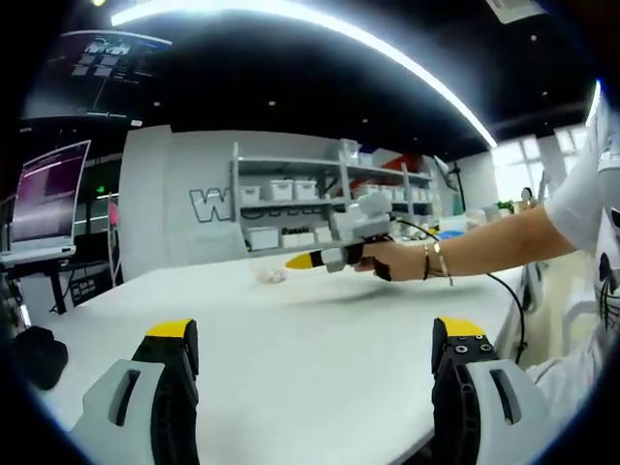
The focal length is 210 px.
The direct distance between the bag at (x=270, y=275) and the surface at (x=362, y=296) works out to 25.6 centimetres.
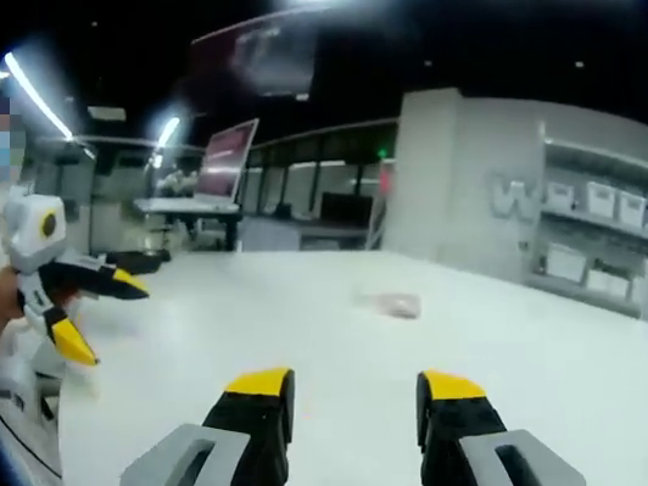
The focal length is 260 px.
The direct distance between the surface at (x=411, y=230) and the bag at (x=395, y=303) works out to 247.0 centimetres.
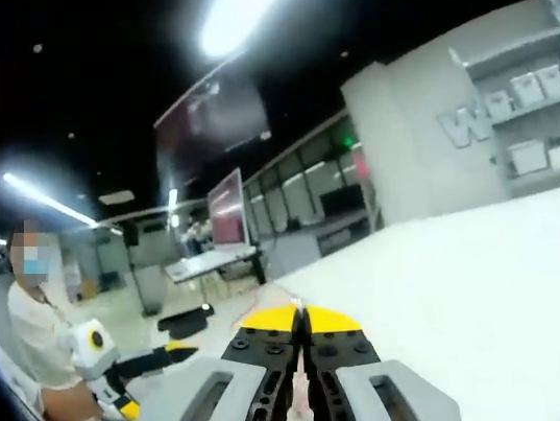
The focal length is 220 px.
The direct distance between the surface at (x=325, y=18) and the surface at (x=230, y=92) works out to 196.6 centimetres.
